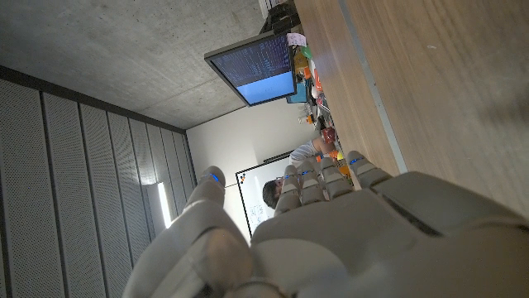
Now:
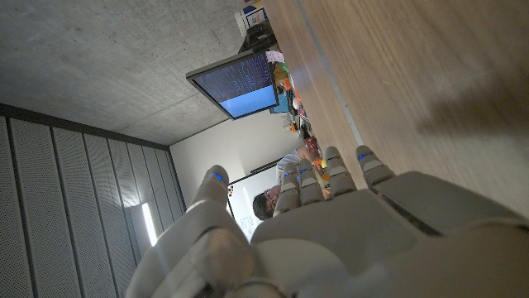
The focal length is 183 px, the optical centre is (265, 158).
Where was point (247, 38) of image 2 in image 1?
[269, 19]
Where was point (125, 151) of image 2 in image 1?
[144, 131]
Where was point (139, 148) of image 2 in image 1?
[157, 130]
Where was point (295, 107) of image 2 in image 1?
[314, 96]
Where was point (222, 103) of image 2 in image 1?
[239, 87]
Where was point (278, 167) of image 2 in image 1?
[291, 157]
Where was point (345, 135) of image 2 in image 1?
[369, 119]
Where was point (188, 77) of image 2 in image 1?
[206, 58]
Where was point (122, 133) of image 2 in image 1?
[142, 114]
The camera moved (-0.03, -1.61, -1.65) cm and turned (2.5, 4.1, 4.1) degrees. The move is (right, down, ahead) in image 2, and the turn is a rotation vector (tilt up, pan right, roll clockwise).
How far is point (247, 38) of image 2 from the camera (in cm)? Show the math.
Match in image 1: (269, 19)
Lens distortion: small, but non-square pixels can throw off triangulation
Depth: about 83.8 cm
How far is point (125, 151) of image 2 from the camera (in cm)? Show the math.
Match in image 1: (144, 131)
Lens distortion: small
Without the rotation = (144, 131) rotated by (-2.5, -4.1, -4.1) degrees = (123, 148)
Parallax in y = 148 - 151 = -3 px, too small to triangulate
Depth: about 183.7 cm
